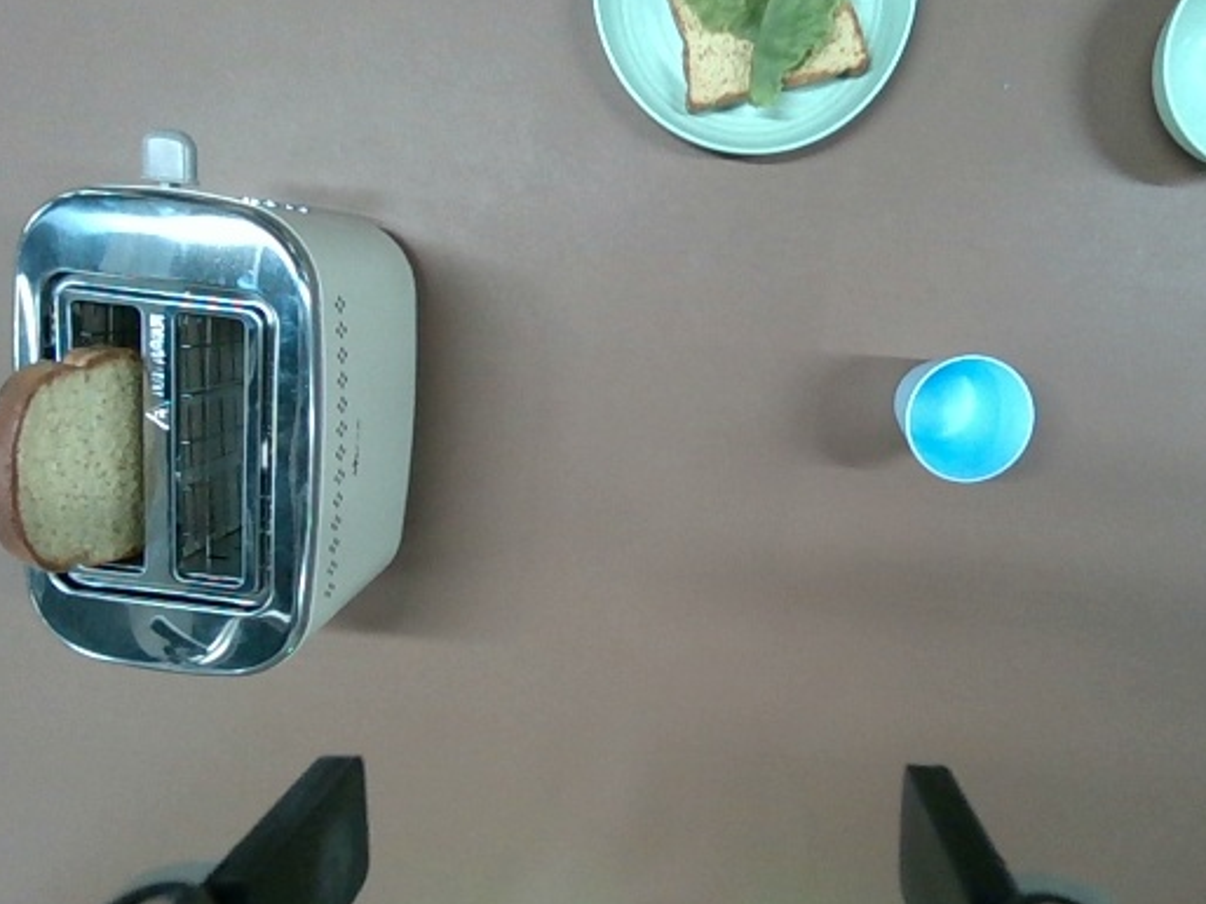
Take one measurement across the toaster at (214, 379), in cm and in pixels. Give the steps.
Real span ≈ 24.9 cm
Edge pixels: (214, 196), (214, 672)
Span in pixels = 672 - 196 = 476 px
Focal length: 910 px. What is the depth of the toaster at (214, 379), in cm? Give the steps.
Distance from the camera = focal length · real span / span in pixels = 910 · 24.9 / 476 = 47.6 cm
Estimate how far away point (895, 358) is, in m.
0.62
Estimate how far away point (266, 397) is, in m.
0.45
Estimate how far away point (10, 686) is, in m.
0.68
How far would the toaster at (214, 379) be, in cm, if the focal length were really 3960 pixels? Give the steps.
Distance from the camera = focal length · real span / span in pixels = 3960 · 24.9 / 476 = 207.2 cm
